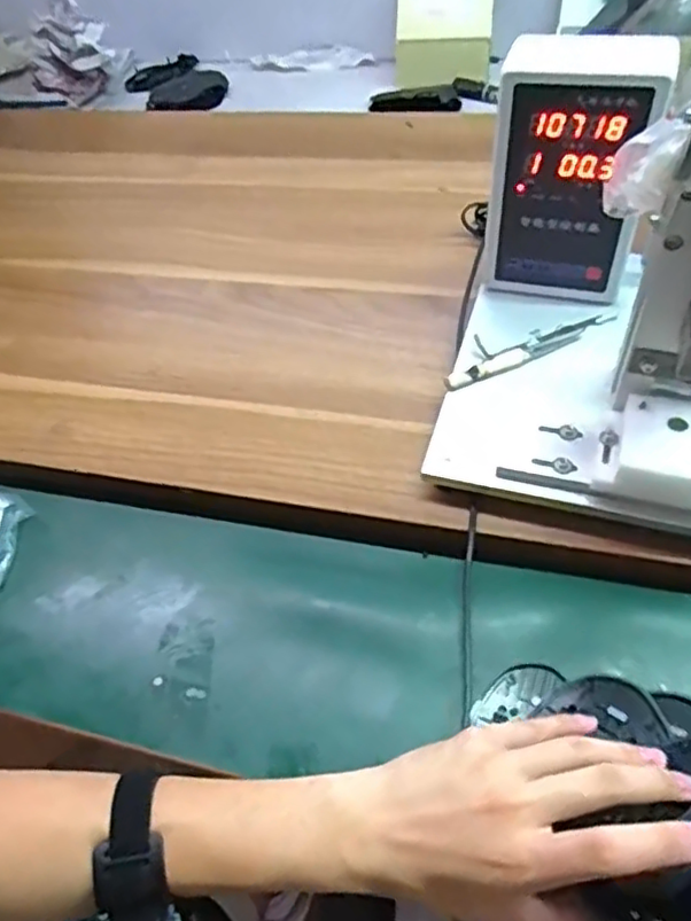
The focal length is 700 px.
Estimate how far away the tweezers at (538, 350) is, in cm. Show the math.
Opposite edges: (448, 376), (616, 315)
Physical size parallel to the image plane ≈ 14.0 cm
Size in pixels = √((616 − 448)² + (376 − 315)²) = 179 px
Distance from the camera = focal length × physical size / size in pixels = 700 × 14.0 / 179 = 54.7 cm
